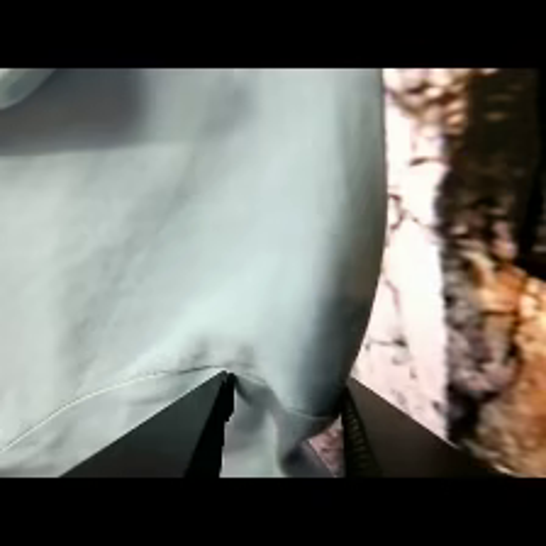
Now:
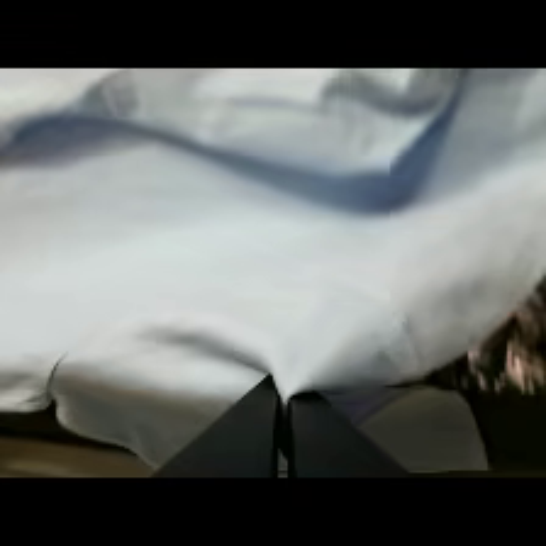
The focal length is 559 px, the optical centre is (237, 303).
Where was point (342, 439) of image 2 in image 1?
on the gripper
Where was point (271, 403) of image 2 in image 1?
on the gripper
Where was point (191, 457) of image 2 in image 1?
on the gripper
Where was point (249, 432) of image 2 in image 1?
on the gripper
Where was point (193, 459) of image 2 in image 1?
on the gripper
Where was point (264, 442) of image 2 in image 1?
on the gripper
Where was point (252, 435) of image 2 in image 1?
on the gripper
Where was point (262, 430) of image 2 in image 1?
on the gripper
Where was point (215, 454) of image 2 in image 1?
on the gripper
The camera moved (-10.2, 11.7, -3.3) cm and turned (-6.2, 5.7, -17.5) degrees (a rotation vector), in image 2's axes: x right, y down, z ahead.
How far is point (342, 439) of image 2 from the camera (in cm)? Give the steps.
In image 1: it moves with the camera, so can't triangulate
Depth by eye ~ 11.8 cm
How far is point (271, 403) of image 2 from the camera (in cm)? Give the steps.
In image 1: it moves with the camera, so can't triangulate
Depth by eye ~ 13.9 cm
